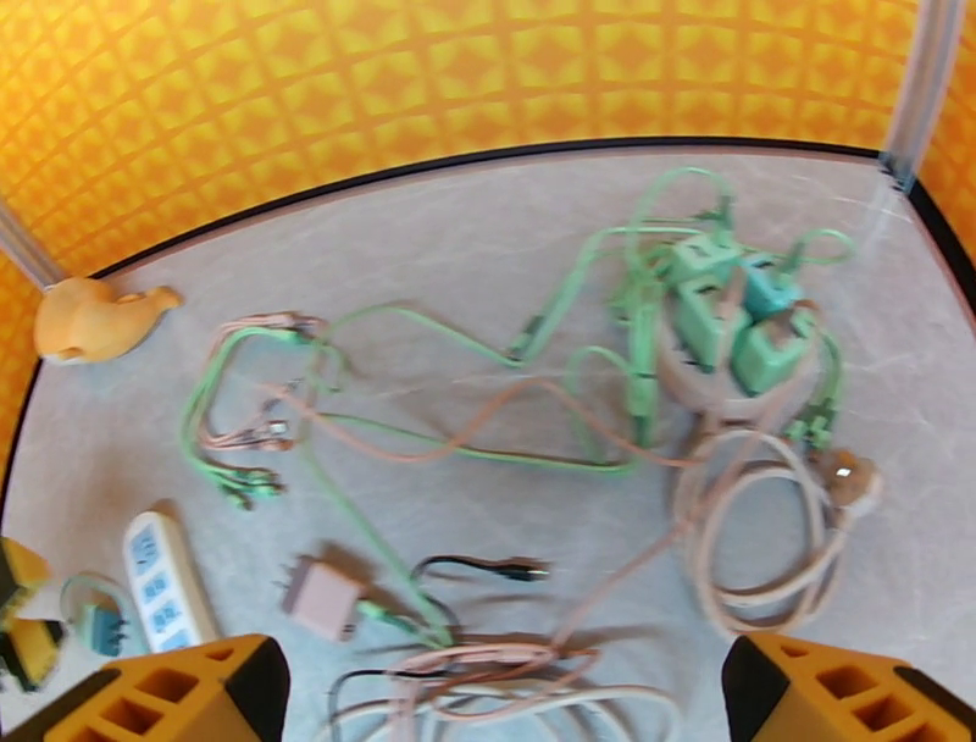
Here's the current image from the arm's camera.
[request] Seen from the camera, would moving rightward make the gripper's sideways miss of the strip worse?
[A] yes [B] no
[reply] [A]
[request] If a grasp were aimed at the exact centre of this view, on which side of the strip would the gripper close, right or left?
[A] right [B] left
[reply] [A]
